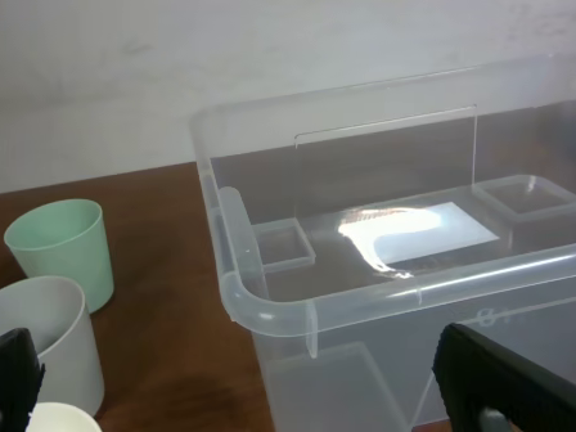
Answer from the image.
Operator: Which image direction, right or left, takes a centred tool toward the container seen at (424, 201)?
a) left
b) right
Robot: b) right
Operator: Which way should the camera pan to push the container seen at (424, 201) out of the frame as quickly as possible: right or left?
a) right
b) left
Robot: b) left
